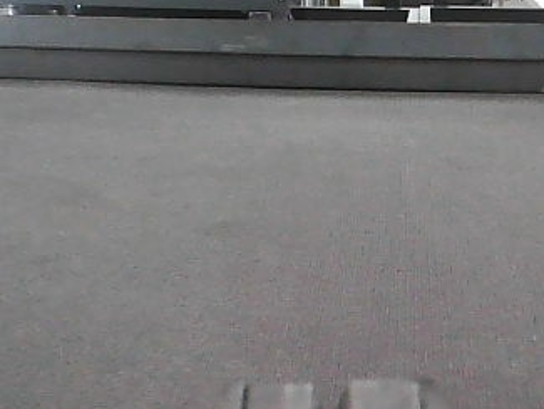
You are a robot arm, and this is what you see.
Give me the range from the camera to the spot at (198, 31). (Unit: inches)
39.5 inches
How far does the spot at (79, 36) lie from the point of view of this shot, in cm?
102.3 centimetres
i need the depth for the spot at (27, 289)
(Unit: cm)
51.1 centimetres
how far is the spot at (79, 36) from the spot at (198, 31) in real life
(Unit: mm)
146 millimetres
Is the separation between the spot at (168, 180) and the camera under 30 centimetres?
No
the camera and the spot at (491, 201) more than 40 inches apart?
No
